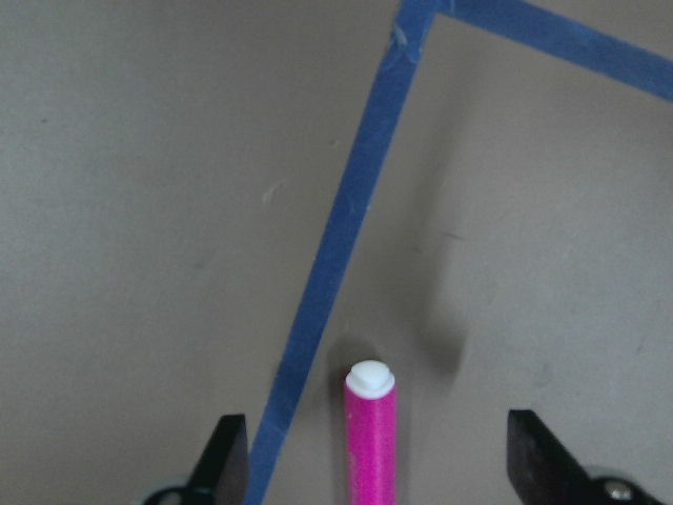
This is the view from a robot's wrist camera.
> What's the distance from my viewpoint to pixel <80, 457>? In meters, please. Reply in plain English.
Maybe 0.164 metres.
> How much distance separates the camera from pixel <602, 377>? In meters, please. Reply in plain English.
Close to 0.166 metres.
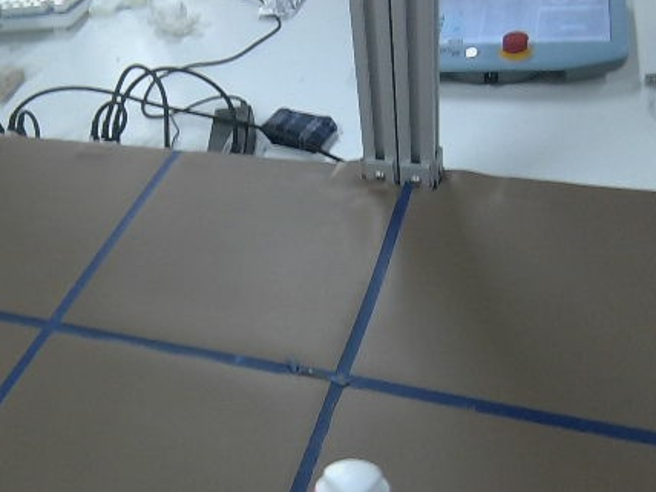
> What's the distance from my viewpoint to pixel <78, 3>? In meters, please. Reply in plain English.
Maybe 1.148 metres.
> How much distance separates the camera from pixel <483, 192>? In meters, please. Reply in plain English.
Close to 0.631 metres.
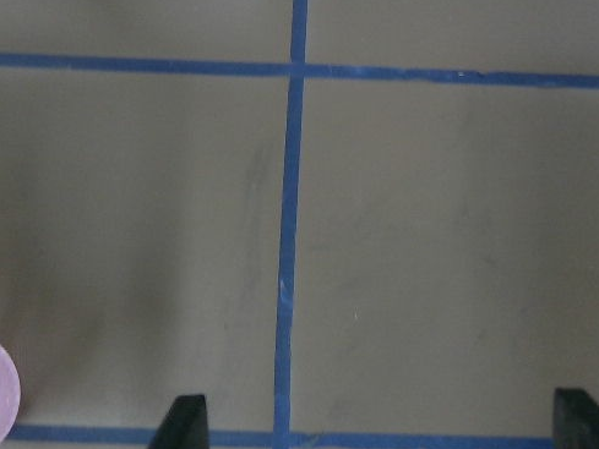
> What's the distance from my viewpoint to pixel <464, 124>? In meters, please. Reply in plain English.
Maybe 0.374 metres.
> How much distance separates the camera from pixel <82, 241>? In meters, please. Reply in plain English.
Close to 0.375 metres.
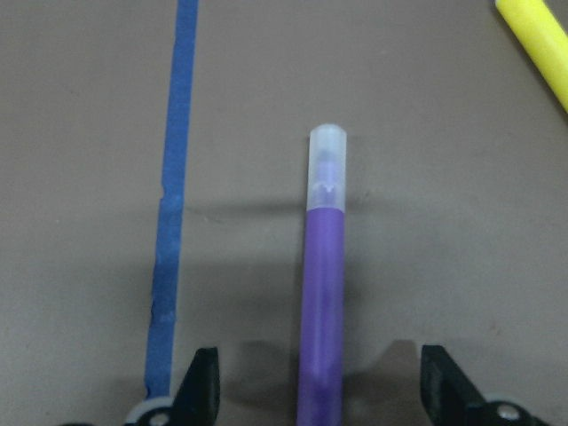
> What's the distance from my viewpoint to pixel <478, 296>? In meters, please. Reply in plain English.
Maybe 0.167 metres.
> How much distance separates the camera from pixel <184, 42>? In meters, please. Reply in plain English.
Close to 0.197 metres.
